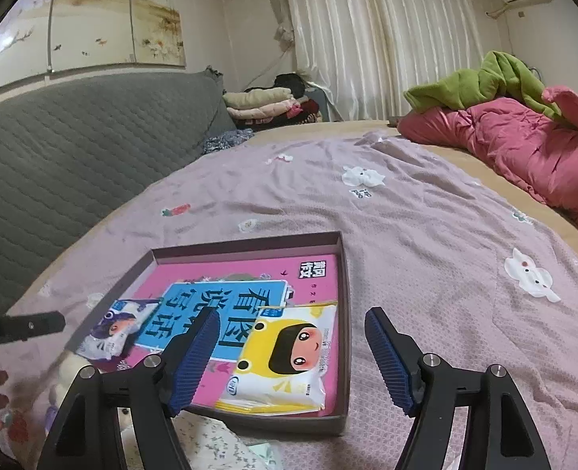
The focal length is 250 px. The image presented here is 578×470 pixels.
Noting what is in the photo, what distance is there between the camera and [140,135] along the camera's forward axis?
2.837ft

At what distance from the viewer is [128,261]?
38.5 cm

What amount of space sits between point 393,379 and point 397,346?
1.3cm

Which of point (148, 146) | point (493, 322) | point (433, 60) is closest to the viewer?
point (493, 322)

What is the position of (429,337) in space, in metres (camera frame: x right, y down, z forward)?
(0.122, 0.088, 0.176)

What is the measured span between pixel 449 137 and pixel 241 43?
2595mm

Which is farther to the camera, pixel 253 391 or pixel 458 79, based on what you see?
pixel 458 79

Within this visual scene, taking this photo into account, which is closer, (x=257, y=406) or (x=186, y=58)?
(x=257, y=406)

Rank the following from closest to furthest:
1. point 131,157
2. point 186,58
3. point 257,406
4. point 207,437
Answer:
point 207,437 → point 257,406 → point 131,157 → point 186,58

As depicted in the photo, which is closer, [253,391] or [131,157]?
[253,391]

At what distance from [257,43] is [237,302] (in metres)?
2.954

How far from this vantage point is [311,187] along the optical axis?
502mm

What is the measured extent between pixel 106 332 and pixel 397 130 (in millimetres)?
1227

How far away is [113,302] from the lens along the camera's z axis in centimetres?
27.0

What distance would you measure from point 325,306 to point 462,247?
0.204 m

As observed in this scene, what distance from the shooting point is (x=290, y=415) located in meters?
0.122

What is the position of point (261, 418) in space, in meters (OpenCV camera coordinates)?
(-0.017, 0.106, 0.114)

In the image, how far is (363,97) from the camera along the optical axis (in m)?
2.325

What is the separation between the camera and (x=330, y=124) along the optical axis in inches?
57.62

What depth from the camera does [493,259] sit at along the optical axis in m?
0.231

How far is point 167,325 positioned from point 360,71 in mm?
2815

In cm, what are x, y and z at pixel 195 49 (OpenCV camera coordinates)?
(-80.5, -159.1, 155.3)

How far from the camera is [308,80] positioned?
2.325 metres
